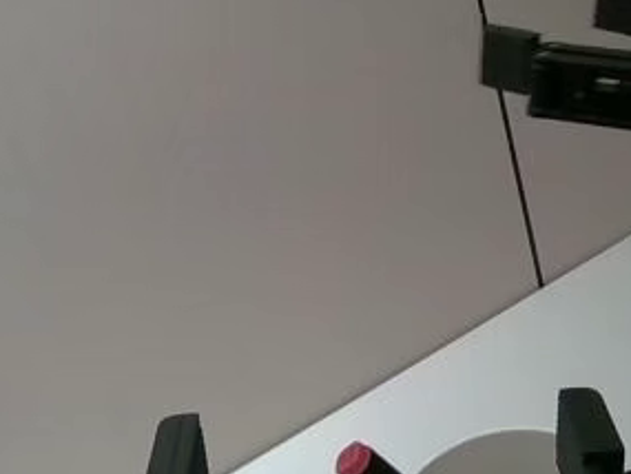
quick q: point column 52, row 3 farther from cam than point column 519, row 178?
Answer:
No
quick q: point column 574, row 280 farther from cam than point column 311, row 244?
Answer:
Yes
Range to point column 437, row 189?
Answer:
57.5 cm
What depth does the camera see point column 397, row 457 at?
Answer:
52.9 cm
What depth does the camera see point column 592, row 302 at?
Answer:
60.5 cm
